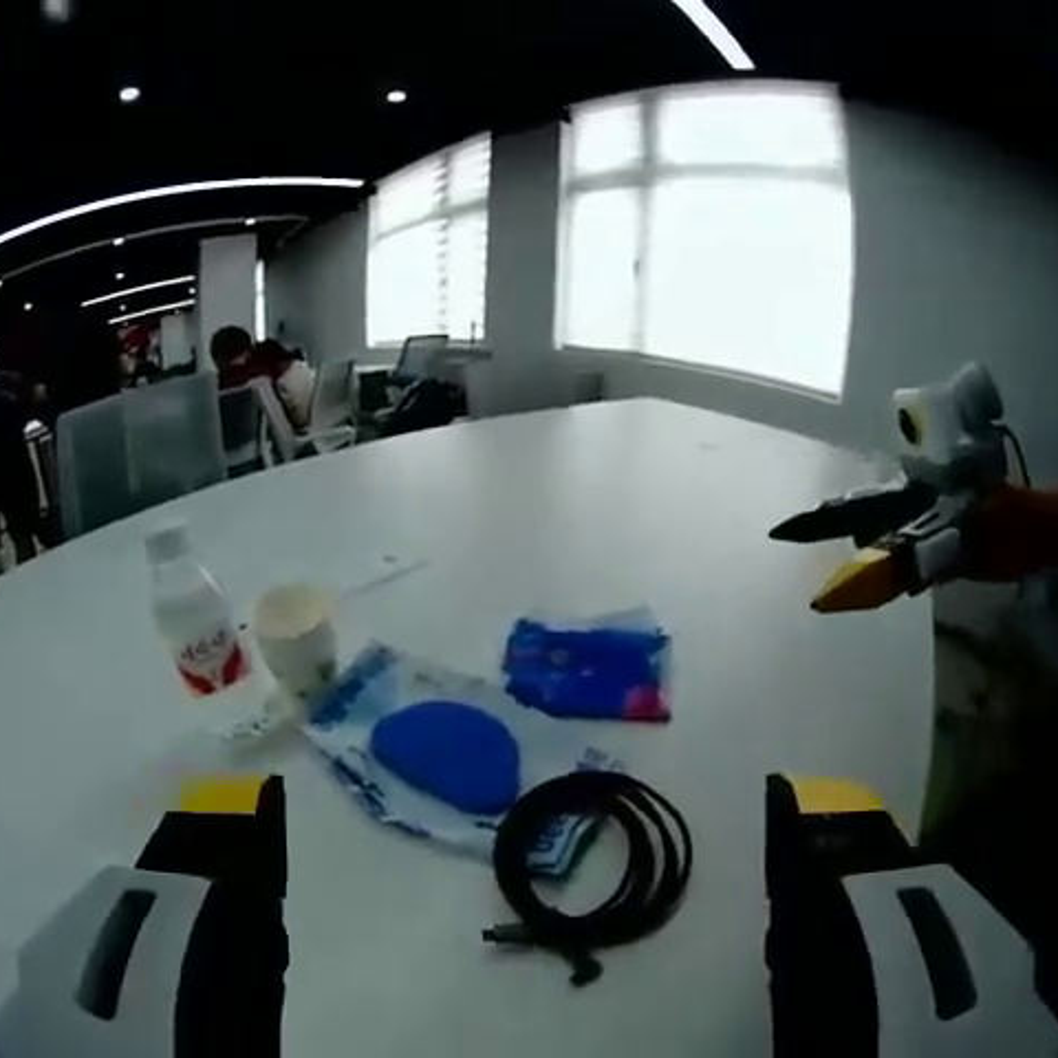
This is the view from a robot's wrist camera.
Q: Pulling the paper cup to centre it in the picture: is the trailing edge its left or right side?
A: left
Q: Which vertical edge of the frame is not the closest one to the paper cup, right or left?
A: right
